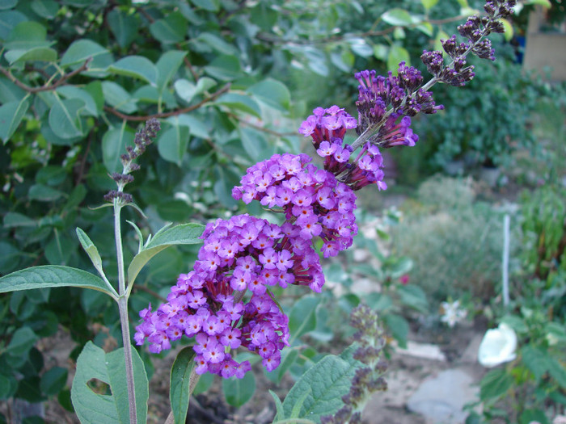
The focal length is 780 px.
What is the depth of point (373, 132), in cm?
41.5
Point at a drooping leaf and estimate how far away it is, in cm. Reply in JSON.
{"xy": [164, 243], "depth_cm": 40.9}
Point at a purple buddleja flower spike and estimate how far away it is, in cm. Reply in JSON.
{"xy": [129, 162], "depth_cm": 42.7}
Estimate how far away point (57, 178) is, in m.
0.636
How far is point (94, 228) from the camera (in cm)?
63.4
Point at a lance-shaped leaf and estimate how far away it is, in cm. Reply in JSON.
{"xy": [323, 386], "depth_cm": 43.2}
